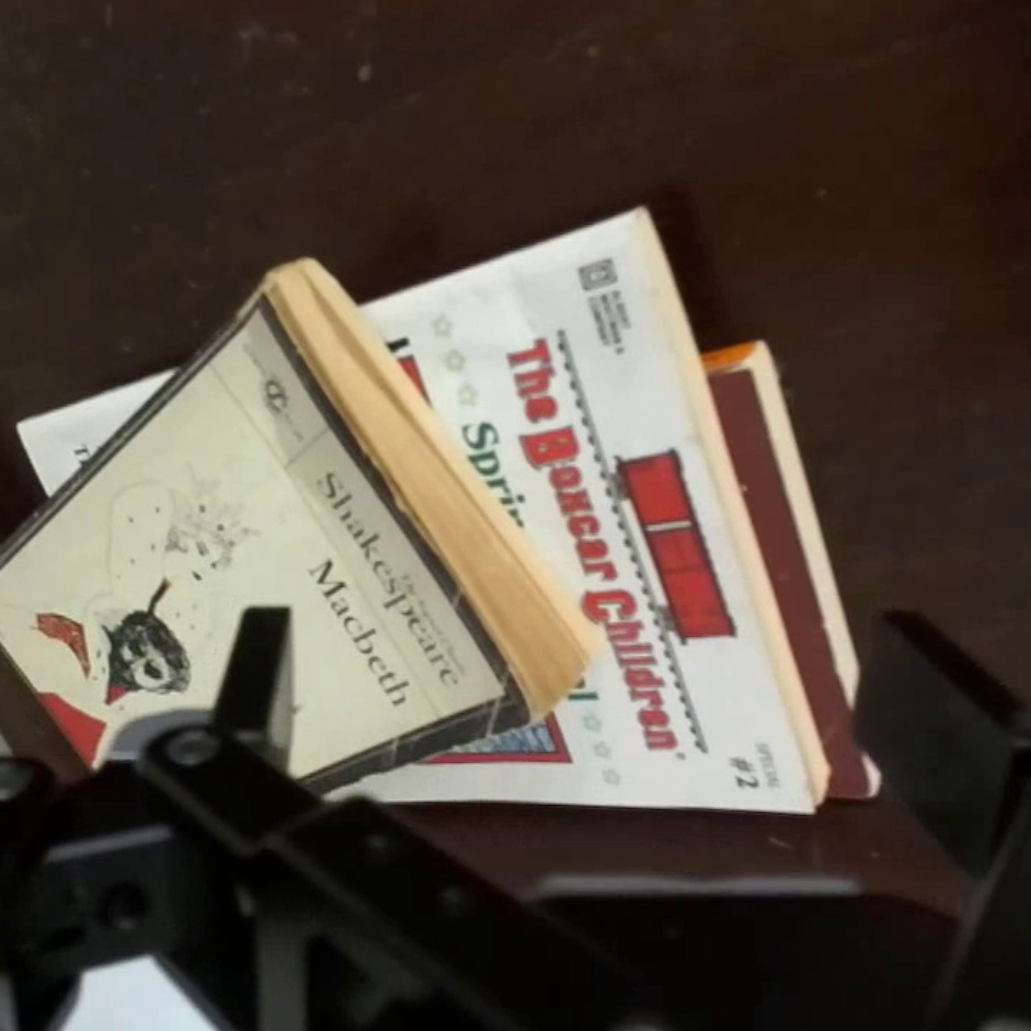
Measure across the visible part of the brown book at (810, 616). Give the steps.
Real span ≈ 10.2 cm
Edges: (734, 346), (863, 800)
Span in the image = √((863 − 734)² + (800 − 346)²) = 472 px
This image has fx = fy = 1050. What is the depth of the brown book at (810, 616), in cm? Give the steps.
Depth = focal length × real span / span in the image = 1050 × 10.2 / 472 = 22.7 cm
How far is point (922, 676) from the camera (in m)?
0.142
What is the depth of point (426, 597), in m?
0.236
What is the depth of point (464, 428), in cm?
22.5
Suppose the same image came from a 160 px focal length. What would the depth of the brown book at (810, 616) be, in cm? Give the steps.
Depth = focal length × real span / span in the image = 160 × 10.2 / 472 = 3.5 cm
